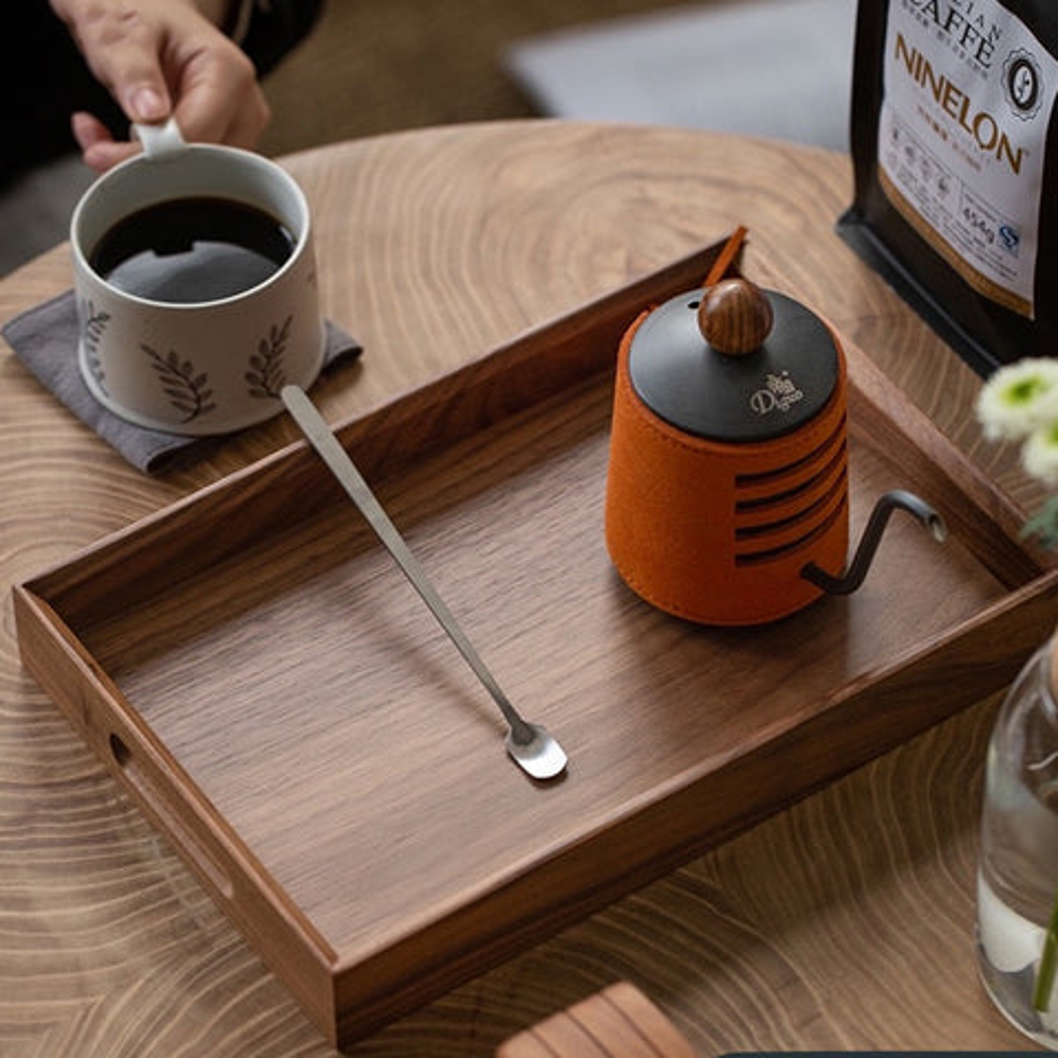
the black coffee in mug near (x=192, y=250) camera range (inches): 47
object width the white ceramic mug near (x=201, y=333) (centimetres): 9
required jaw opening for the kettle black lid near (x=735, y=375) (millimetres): 72
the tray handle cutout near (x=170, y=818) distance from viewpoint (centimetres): 107
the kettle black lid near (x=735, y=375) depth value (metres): 1.05
